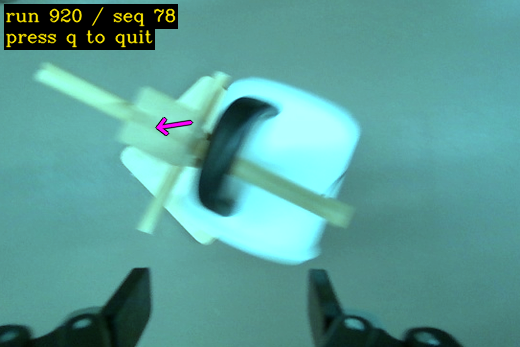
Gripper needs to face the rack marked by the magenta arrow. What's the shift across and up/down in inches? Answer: 1.1 inches left / 2.9 inches up
